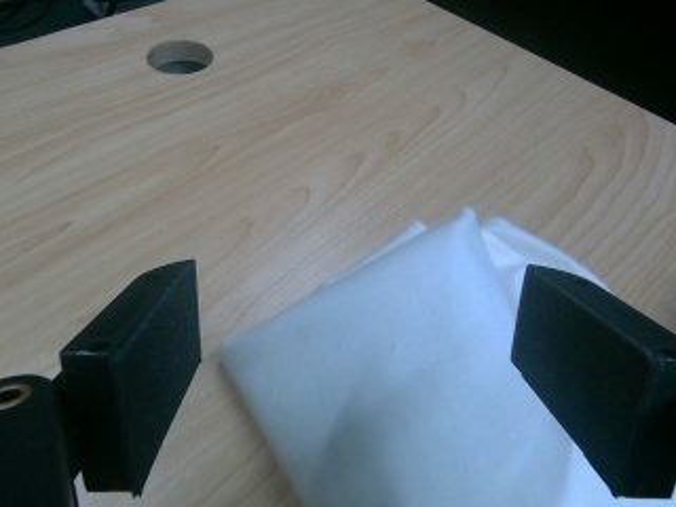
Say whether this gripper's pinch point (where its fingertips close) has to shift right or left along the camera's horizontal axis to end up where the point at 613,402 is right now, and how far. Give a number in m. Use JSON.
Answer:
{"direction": "right", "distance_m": 0.040}

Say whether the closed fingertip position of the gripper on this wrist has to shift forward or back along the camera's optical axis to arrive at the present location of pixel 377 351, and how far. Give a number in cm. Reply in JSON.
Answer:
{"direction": "forward", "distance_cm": 4.7}

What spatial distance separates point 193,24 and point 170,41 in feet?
0.106

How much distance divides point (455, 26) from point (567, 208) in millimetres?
227

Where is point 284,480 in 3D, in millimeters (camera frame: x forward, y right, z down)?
(174, -21, 87)

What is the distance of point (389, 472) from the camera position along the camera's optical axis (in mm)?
146

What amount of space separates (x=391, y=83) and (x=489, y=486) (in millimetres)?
294

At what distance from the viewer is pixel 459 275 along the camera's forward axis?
0.163 m

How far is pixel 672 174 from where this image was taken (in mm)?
326

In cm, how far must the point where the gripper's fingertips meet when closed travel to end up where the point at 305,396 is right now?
7.1

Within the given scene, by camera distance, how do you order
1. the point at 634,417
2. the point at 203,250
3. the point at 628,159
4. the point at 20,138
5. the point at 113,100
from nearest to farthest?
the point at 634,417 → the point at 203,250 → the point at 20,138 → the point at 113,100 → the point at 628,159

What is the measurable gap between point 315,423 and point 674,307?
8.26 inches

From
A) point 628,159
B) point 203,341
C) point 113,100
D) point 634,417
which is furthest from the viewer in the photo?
point 628,159

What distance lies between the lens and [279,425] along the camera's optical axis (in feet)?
0.553

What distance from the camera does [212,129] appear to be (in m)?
0.295

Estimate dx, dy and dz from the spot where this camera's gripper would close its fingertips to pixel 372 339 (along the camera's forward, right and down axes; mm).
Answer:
(49, 9, 23)

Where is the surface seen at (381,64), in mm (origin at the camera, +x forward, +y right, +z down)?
(369, 34, -151)

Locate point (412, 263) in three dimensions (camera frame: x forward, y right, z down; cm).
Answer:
(16.9, 2.7, 0.3)

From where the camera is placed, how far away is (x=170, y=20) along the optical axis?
375 mm

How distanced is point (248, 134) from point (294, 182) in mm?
53

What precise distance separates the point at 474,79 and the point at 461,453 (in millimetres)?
312

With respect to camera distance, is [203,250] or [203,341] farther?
[203,250]

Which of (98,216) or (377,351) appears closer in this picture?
(377,351)

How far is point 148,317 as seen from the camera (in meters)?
0.073

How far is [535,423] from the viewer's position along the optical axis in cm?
14.6

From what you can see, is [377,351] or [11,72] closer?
[377,351]

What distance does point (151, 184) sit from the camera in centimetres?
25.9
